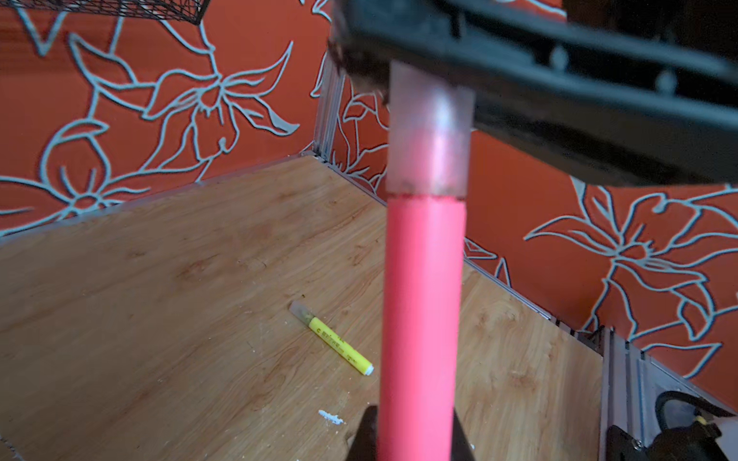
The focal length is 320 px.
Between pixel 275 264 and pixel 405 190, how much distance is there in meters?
0.473

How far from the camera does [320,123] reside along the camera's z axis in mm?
803

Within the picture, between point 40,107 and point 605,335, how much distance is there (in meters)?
0.896

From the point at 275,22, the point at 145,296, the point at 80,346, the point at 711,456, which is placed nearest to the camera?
the point at 711,456

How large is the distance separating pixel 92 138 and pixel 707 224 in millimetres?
890

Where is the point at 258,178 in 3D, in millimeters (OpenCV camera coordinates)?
(-208, -94, 656)

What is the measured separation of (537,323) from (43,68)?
74.6 centimetres

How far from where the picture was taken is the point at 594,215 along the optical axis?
0.533 m

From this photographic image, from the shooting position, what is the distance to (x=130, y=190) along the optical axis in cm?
54.6

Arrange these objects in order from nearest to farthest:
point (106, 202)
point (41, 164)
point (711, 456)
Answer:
point (711, 456) → point (41, 164) → point (106, 202)

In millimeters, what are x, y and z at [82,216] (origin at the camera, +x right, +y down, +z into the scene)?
(-401, -18, 505)

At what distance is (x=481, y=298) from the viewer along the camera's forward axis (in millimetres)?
556

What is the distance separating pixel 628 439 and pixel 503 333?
0.666 ft

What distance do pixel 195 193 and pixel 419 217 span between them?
601mm

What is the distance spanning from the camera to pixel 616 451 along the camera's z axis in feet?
1.272

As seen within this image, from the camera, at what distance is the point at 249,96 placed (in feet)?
2.048

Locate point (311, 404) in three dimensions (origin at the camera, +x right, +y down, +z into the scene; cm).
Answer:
(-6.0, 18.0, 36.4)

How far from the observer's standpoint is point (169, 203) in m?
0.545

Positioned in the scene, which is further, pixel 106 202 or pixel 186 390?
pixel 106 202

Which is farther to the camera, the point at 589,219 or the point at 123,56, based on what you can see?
the point at 589,219

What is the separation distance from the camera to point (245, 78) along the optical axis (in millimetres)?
600

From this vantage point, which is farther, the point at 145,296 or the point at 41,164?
the point at 41,164

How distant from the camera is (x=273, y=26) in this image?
0.590m
